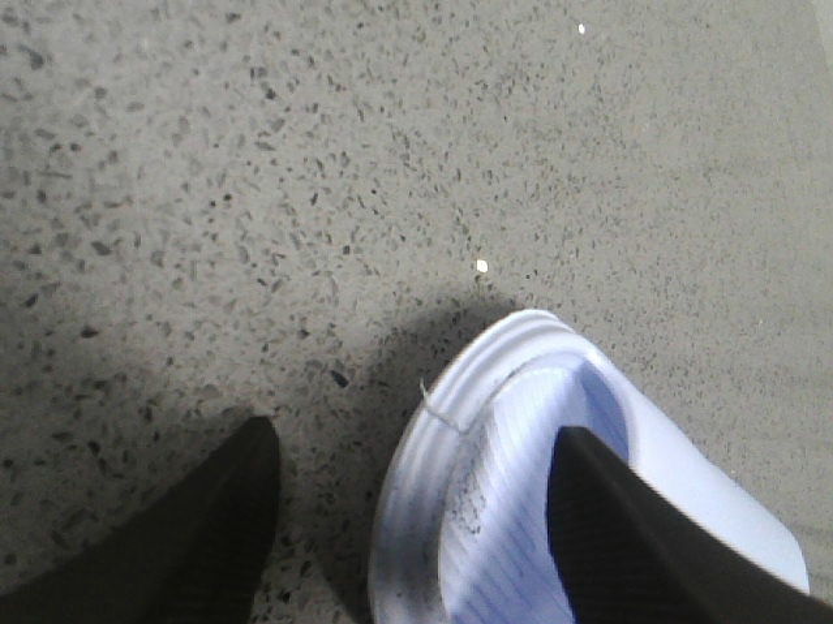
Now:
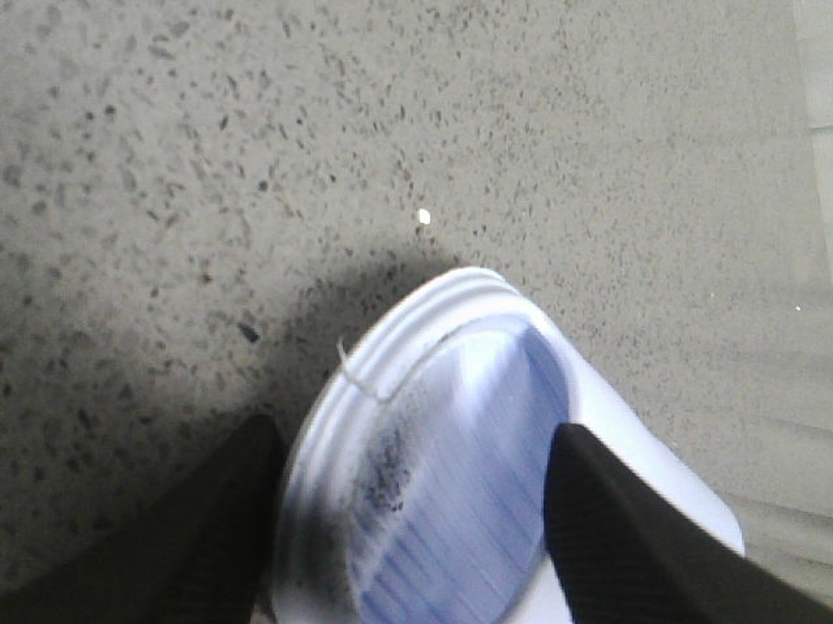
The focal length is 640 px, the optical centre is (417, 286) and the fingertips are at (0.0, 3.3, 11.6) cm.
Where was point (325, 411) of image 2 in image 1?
[413, 441]
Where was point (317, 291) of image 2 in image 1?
[393, 338]
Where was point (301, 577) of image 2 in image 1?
[400, 589]
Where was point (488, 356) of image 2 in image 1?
[548, 390]
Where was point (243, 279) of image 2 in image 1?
[333, 332]
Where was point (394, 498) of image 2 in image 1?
[473, 522]
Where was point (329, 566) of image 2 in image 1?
[424, 577]
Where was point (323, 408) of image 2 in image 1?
[412, 439]
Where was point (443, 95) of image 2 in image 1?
[493, 156]
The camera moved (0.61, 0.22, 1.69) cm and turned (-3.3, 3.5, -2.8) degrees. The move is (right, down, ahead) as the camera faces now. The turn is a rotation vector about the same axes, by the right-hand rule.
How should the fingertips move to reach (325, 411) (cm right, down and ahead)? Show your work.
In image 1: (413, 441)
Lens distortion: small
With the camera's turn undone = (413, 441) rotated by (3.3, -3.5, 2.8) degrees = (368, 401)
Shift in x = 368 - 325 = 43 px
Pixels from centre = 368 - 417 = -49 px
Depth = (focal length × move right - pixels from centre × move ahead) / shift = (640 × 0.61 - (-49) × 1.69) / 43 = (390.4 - (-82.81)) / 43 = 473.21 / 43 = 11.0 cm
Right of the camera = (x - centre x) × depth / focal length = (325 - 417) × 11.0 / 640 = -1.6 cm
Down from the camera = (y - centre y) × depth / focal length = (411 - 286) × 11.0 / 640 = 2.1 cm
From the fingertips = (right, down, depth) - fingertips = (-1.6, 2.1, 11.0) - (0.0, 3.3, 11.6) = (-1.6, -1.2, -0.6) cm
Would closing now pinch that exact spot? maybe
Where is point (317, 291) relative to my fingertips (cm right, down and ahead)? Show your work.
In image 1: (393, 338)
Lens distortion: small
With the camera's turn undone = (393, 338) rotated by (3.3, -3.5, 2.8) degrees = (352, 299)
Shift in x = 352 - 317 = 35 px
Pixels from centre = 352 - 417 = -65 px
Depth = (focal length × move right - pixels from centre × move ahead) / shift = (640 × 0.61 - (-65) × 1.69) / 35 = (390.4 - (-109.85)) / 35 = 500.25 / 35 = 14.3 cm
Right of the camera = (x - centre x) × depth / focal length = (317 - 417) × 14.3 / 640 = -2.2 cm
Down from the camera = (y - centre y) × depth / focal length = (291 - 286) × 14.3 / 640 = 0.1 cm
From the fingertips = (right, down, depth) - fingertips = (-2.2, 0.1, 14.3) - (0.0, 3.3, 11.6) = (-2.2, -3.2, 2.7) cm
Would closing now pinch that exact spot? no
